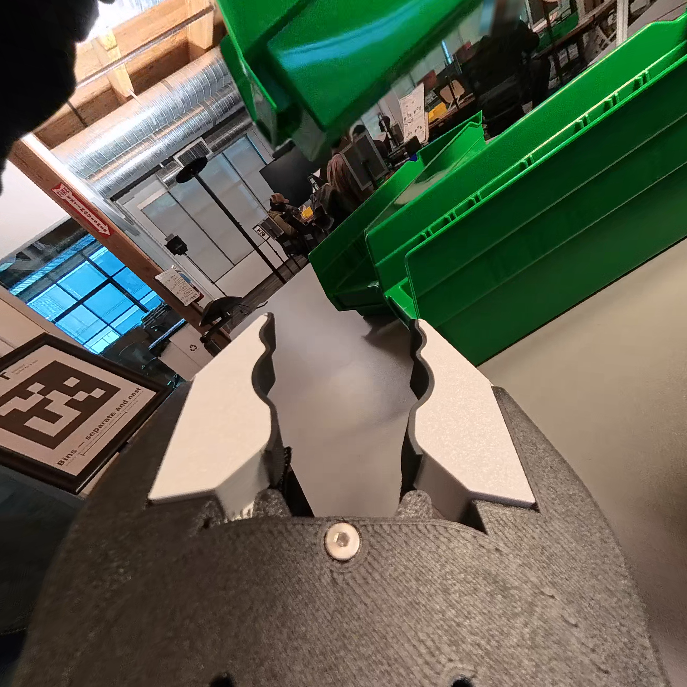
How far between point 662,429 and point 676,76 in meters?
0.16

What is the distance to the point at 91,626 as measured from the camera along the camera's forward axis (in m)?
0.04

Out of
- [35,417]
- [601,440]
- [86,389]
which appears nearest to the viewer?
[601,440]

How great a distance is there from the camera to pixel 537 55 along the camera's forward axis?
2950 mm

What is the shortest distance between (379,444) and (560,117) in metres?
0.29

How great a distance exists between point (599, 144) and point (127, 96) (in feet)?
17.74

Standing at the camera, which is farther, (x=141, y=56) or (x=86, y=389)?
(x=141, y=56)

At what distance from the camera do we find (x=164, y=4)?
124.85 inches

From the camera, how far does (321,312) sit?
1.576ft

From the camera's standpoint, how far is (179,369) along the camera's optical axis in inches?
147.56

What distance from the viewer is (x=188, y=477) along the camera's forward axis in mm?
64

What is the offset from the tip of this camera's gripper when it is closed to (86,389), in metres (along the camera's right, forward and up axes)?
(-0.541, 0.455, -0.112)

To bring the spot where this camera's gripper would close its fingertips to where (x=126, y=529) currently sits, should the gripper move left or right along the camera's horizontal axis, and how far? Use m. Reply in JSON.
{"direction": "left", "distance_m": 0.040}

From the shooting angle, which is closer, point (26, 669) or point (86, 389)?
point (26, 669)

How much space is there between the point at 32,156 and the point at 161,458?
11.201 ft

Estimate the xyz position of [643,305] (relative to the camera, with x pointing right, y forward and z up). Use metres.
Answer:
(0.173, 0.166, 0.022)

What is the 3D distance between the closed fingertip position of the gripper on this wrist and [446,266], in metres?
0.07

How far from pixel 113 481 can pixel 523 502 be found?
88 millimetres

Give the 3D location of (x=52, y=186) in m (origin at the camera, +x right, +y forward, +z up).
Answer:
(-2.270, 2.247, 1.223)

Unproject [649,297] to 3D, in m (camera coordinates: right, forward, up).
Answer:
(0.177, 0.167, 0.027)

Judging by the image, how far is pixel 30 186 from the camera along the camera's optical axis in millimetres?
3078

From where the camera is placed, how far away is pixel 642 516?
0.11 metres

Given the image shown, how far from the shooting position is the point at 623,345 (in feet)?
0.51

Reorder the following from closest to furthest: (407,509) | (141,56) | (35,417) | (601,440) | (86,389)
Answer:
(407,509) < (601,440) < (35,417) < (86,389) < (141,56)

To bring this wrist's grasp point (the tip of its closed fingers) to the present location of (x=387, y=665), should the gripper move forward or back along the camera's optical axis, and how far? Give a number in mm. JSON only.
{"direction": "back", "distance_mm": 115}

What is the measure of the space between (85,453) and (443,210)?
710 millimetres

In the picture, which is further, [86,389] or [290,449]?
[86,389]
